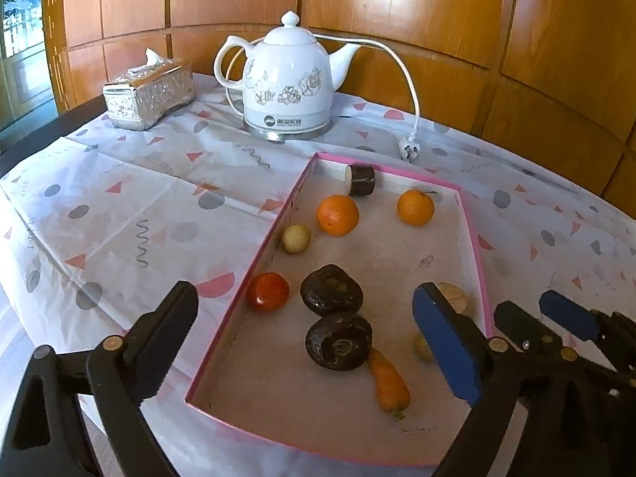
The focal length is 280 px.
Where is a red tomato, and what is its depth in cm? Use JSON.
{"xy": [269, 288], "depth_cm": 19.5}
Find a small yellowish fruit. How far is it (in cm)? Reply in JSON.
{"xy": [297, 236], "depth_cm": 24.1}
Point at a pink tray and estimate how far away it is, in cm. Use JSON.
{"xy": [256, 382], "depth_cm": 16.0}
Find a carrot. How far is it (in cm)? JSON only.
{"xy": [393, 394], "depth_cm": 14.0}
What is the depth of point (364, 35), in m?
0.455
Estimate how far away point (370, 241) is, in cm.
26.9
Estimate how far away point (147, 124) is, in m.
0.456
